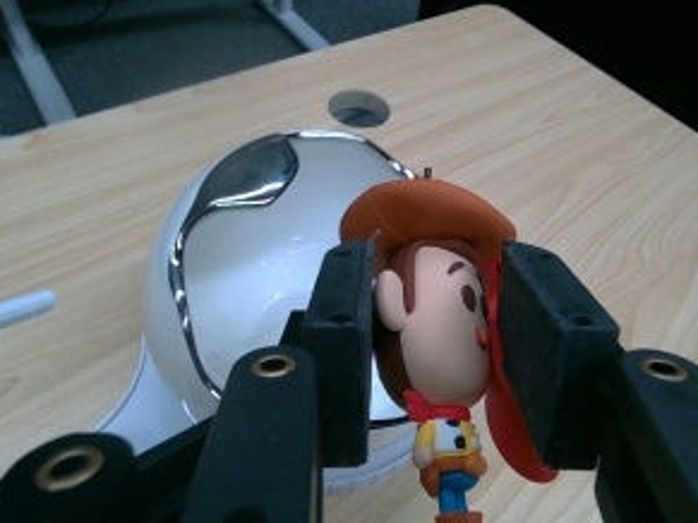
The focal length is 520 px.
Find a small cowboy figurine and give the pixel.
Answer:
(442,337)

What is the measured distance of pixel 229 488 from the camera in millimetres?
52

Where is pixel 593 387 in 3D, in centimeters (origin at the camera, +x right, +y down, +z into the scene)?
(3.5, 1.8, 7.3)

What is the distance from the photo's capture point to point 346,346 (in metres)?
0.08

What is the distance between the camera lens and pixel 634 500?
6.6 cm

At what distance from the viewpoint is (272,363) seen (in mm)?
72

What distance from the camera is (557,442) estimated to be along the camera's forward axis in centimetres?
7.7

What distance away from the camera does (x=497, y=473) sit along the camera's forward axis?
0.27 meters

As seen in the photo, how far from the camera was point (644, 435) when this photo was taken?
2.31 inches

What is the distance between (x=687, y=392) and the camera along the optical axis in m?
0.06

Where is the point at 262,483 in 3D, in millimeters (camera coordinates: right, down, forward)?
(-9, 22, 53)
